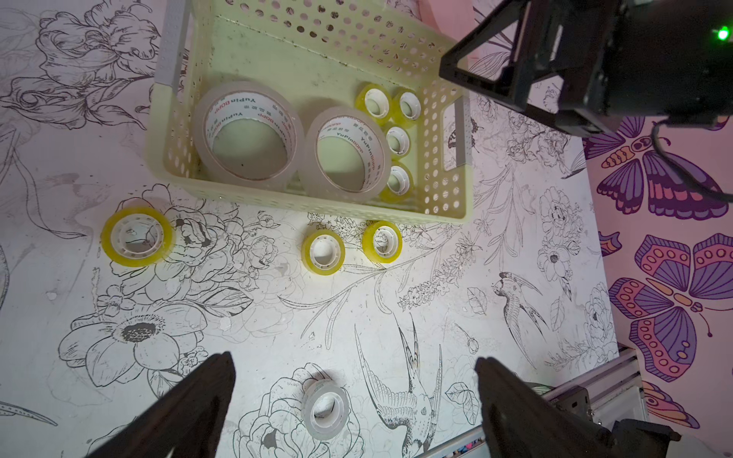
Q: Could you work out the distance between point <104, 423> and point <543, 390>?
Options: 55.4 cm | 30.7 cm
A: 55.4 cm
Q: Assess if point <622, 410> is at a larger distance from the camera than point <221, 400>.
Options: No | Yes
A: Yes
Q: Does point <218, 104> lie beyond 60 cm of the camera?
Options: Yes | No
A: No
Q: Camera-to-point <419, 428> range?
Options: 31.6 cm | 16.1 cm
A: 31.6 cm
